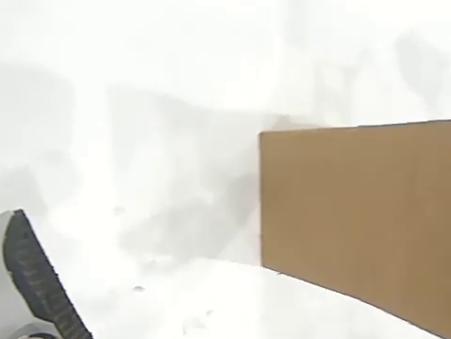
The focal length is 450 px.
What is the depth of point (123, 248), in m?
0.215
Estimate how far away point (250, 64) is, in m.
0.245
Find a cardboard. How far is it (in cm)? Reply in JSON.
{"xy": [416, 222], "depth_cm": 17.3}
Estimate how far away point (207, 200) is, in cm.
24.0
